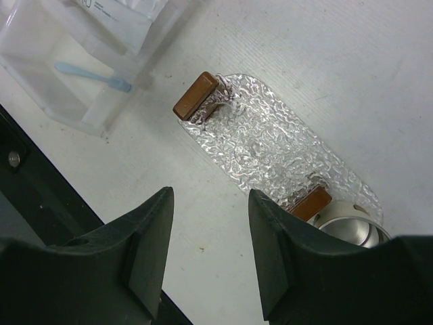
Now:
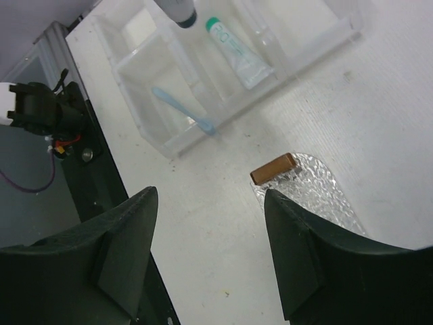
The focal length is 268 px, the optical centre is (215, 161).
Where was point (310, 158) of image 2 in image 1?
[240, 77]
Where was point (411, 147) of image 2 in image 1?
[337, 27]
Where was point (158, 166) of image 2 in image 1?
[91, 144]
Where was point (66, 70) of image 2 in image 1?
out of view
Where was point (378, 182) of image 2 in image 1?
[315, 77]
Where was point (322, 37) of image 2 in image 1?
out of view
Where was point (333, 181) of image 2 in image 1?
[270, 92]
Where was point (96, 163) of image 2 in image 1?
[27, 165]
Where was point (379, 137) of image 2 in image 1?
[302, 28]
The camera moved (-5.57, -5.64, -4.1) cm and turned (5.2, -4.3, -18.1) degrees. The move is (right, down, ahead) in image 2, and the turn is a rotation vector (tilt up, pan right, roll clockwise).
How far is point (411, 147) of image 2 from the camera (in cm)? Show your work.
In image 1: (337, 27)
Lens distortion: small
With the camera's turn undone = (337, 27) rotated by (-5.2, 4.3, 18.1) degrees = (390, 98)
Disparity in y = 98 - 147 = -49 px
Pixels from centre = 98 - 161 = -63 px
Depth = (focal length * move down - pixels from centre * move ahead) / disparity = (268 * (-5.64) - (-63) * (-4.1)) / (-49) = (-1511.52 - 258.3) / (-49) = -1769.82 / (-49) = 36.1 cm
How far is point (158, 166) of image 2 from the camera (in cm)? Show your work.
In image 1: (91, 144)
Lens distortion: small
With the camera's turn undone = (91, 144) rotated by (-5.2, 4.3, 18.1) degrees = (122, 135)
Disparity in x = 122 - 158 = -36 px
Pixels from centre = 122 - 215 = -93 px
Depth = (focal length * move right - pixels from centre * move ahead) / disparity = (268 * (-5.57) - (-93) * (-4.1)) / (-36) = (-1492.76 - 381.3) / (-36) = -1874.06 / (-36) = 52.1 cm
